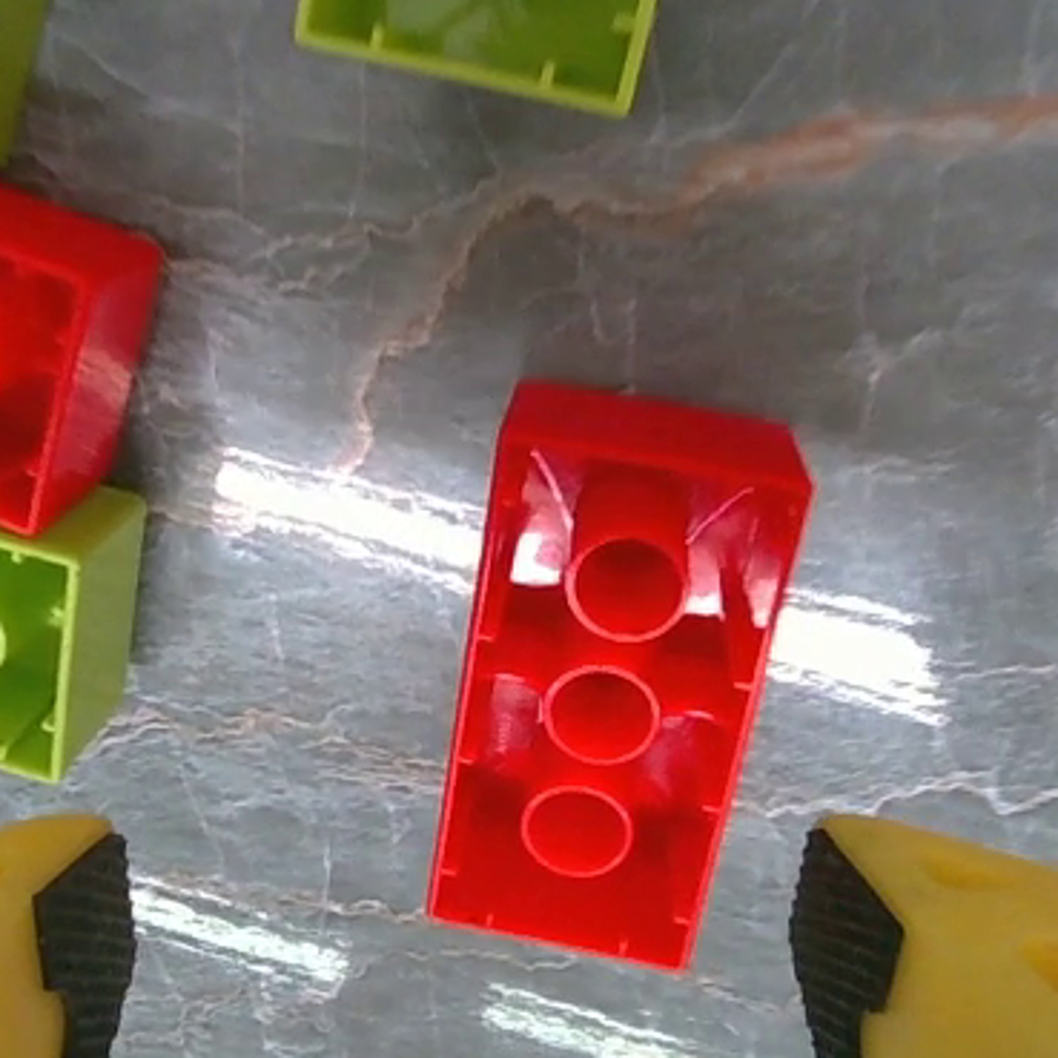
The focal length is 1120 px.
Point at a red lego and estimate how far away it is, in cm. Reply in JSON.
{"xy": [617, 658], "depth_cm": 12.2}
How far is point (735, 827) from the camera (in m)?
0.150
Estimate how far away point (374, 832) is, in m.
0.160
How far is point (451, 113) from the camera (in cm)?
12.5
